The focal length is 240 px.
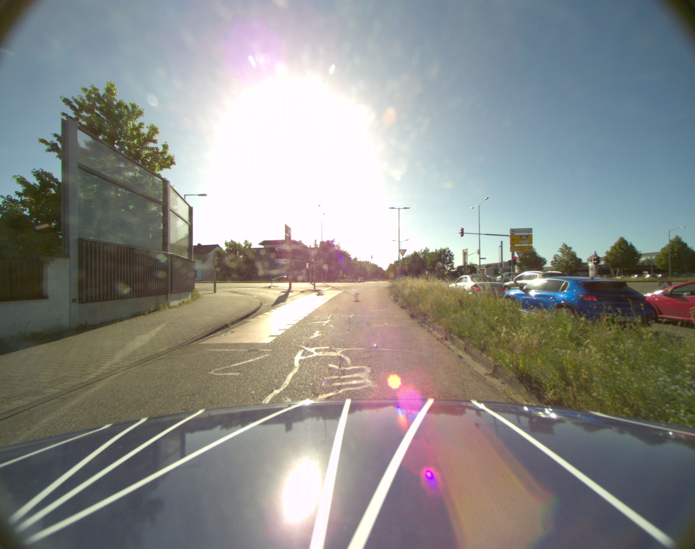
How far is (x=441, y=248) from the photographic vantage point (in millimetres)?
78013

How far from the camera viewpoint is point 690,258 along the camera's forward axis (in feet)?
174

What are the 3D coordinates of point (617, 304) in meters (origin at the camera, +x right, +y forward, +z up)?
(6.47, 5.87, -0.66)

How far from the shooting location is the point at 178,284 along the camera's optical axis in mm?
11436

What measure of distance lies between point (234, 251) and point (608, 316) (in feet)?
205

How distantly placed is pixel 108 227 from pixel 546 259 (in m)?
70.1

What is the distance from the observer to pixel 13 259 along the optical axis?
219 inches

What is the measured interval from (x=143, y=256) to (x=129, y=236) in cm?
89

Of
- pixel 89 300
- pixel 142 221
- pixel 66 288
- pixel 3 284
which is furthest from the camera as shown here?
pixel 142 221

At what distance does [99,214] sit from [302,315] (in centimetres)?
732

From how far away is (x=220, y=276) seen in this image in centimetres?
6537

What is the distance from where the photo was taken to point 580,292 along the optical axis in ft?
21.1

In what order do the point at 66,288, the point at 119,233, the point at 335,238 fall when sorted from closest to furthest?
the point at 66,288, the point at 119,233, the point at 335,238

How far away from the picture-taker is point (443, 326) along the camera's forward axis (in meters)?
6.09

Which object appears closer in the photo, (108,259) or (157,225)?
(108,259)

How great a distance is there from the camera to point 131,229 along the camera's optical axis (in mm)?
8611

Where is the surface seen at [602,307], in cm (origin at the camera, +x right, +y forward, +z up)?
(612, 590, -72)

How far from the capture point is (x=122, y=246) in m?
8.21

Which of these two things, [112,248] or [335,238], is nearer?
[112,248]

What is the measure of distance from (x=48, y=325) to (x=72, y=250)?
1.94 meters

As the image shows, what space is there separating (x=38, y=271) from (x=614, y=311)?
13.8m

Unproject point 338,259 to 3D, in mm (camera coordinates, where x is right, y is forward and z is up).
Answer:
(-2830, 69264, 5064)

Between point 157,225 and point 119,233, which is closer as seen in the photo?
point 119,233
